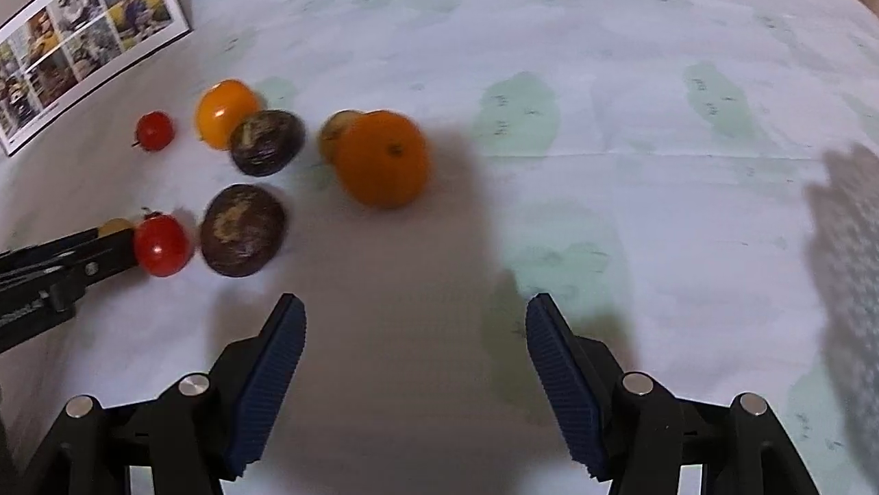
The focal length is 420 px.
If the image centre were the origin and the x-axis pointed left, would the dark brown round fruit at (243,230)'s x value be positive or negative?
=> positive
Nudge the dark brown round fruit at (243,230) a little leftward in the picture: are the orange at (380,158) and the dark brown round fruit at (243,230) then further apart or closer together?
=> further apart
